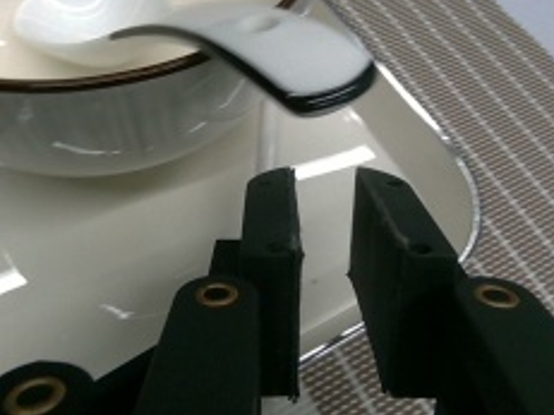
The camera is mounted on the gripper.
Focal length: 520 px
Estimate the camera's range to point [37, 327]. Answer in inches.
Roughly 5.1 in.
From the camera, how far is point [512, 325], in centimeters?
Roughly 6.4 cm.
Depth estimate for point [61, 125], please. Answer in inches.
Roughly 3.7 in.
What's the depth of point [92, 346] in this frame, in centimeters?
Roughly 12.9 cm.
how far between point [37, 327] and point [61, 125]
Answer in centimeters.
Roughly 6.0 cm.
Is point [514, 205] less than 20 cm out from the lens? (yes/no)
Yes.
